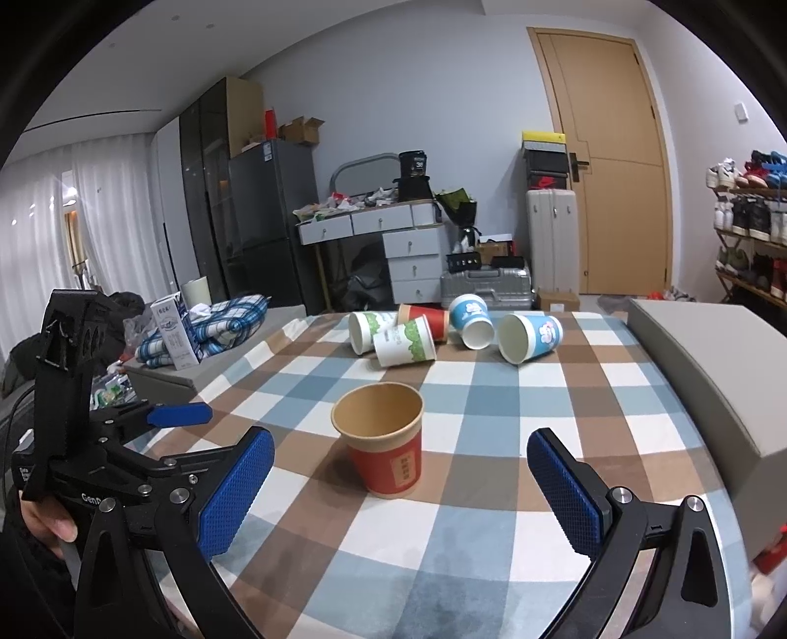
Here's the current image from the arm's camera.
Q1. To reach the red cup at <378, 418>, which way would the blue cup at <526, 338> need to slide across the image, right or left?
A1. left

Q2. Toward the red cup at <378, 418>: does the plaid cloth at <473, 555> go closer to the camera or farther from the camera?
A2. farther

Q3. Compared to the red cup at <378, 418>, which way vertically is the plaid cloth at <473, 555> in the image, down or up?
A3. down

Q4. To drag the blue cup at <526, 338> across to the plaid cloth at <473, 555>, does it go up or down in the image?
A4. down

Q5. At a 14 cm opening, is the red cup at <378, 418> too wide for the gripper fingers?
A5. nope

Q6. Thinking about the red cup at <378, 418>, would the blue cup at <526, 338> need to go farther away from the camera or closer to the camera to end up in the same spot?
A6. closer

